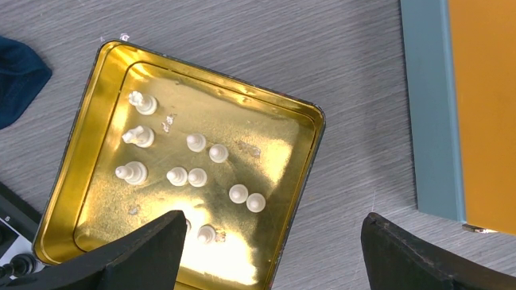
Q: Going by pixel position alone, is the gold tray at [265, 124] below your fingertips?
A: No.
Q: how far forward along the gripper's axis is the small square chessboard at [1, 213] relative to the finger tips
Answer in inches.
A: Around 2.9 in.
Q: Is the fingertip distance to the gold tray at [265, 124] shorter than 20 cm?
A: Yes.
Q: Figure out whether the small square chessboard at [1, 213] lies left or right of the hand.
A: Left.
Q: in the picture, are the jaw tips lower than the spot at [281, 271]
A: No.
